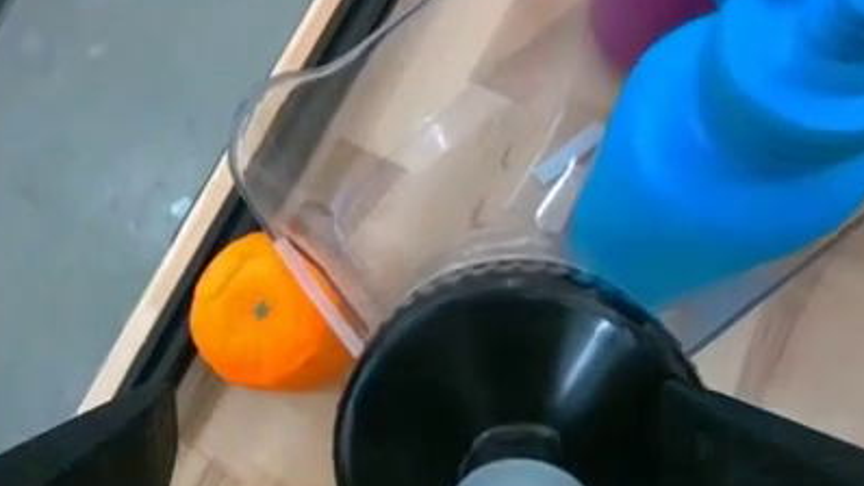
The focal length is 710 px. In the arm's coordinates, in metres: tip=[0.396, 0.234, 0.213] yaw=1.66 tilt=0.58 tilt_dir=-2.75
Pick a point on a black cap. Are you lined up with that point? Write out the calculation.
Black cap: pixel (519, 467)
Going straight down, the gripper lands at: (430, 409)
Offset right in the image ≈ 0.014 m
Offset up in the image ≈ -0.008 m
Image right, in the arm's axes = (cos(yaw), sin(yaw)) = (cos(1.66), sin(1.66)) = (-0.089, 0.996)
Image up, in the arm's axes = (-sin(yaw), cos(yaw)) = (-0.996, -0.089)
Move = offset right × image right + offset up × image up = 0.014 × (-0.089, 0.996) + (-0.008) × (-0.996, -0.089) = (0.007, 0.015) m
New position = tip + move = (0.396, 0.234) + (0.007, 0.015) = (0.403, 0.249) m
Length of the move = √(0.007² + 0.015²) = 0.017 m
Lined up (within 0.02 m)? 0.017 < 0.02, so yes
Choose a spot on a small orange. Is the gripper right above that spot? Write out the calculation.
Small orange: pixel (261, 313)
Going straight down, the gripper lands at: (430, 409)
Offset right in the image ≈ -0.084 m
Offset up in the image ≈ 0.045 m
Image right, in the arm's axes = (cos(yaw), sin(yaw)) = (cos(1.66), sin(1.66)) = (-0.089, 0.996)
Image up, in the arm's axes = (-sin(yaw), cos(yaw)) = (-0.996, -0.089)
Move = offset right × image right + offset up × image up = -0.084 × (-0.089, 0.996) + 0.045 × (-0.996, -0.089) = (-0.037, -0.088) m
New position = tip + move = (0.396, 0.234) + (-0.037, -0.088) = (0.359, 0.146) m
Length of the move = √((-0.037)² + (-0.088)²) = 0.095 m
Lined up (within 0.02 m)? 0.095 ≥ 0.02, so no
